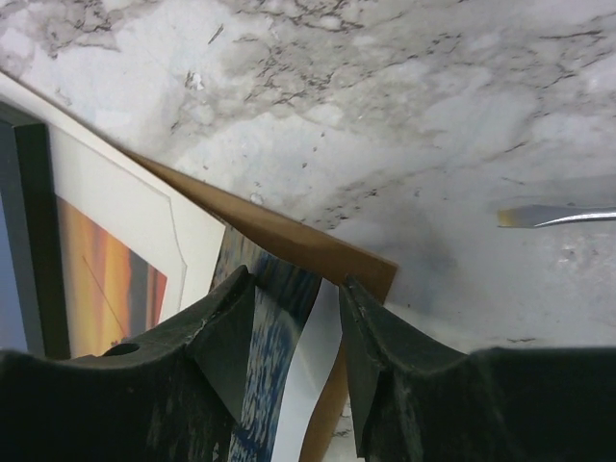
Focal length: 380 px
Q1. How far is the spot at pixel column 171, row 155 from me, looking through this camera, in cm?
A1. 17 centimetres

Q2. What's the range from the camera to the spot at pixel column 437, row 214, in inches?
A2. 5 inches

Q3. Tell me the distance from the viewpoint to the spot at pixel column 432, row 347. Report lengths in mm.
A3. 79 millimetres

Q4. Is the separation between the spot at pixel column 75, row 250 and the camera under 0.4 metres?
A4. Yes

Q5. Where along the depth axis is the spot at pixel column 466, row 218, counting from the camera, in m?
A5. 0.13 metres

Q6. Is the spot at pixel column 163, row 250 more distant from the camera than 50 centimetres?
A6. No

